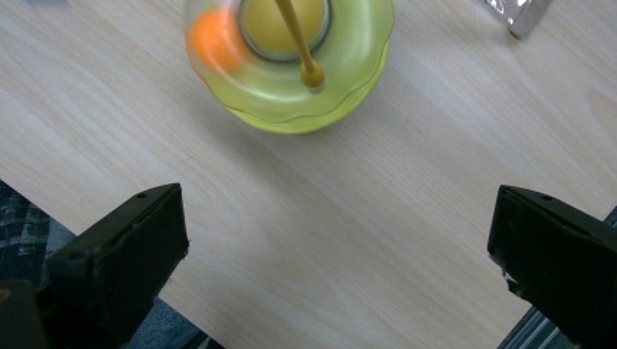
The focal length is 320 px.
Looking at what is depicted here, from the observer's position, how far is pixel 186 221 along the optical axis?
0.181m

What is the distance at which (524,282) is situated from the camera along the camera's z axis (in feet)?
0.255

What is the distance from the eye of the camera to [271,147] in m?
0.180

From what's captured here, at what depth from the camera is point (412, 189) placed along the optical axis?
0.184 meters

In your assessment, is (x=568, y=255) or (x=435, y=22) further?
(x=435, y=22)

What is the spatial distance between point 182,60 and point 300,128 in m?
0.090

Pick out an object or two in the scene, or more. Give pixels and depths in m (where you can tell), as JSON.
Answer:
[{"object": "pouch", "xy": [521, 15], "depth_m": 0.179}, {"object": "orange ball", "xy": [214, 39]}, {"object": "toy", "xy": [291, 80], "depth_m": 0.126}]

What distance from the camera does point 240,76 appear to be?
126mm

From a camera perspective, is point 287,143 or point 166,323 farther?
point 166,323

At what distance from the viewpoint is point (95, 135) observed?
0.581ft

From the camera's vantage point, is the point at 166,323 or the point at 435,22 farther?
the point at 166,323

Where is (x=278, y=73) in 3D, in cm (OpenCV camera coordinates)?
(-1.2, -4.0, 12.5)

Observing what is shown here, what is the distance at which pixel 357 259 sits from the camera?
18.6 centimetres

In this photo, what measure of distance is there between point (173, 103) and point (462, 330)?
0.709ft

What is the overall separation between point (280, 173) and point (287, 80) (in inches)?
2.64

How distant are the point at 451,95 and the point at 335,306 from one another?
0.141m

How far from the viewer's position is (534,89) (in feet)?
0.600

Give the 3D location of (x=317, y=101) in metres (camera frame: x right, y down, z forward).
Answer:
(0.004, -0.030, 0.128)
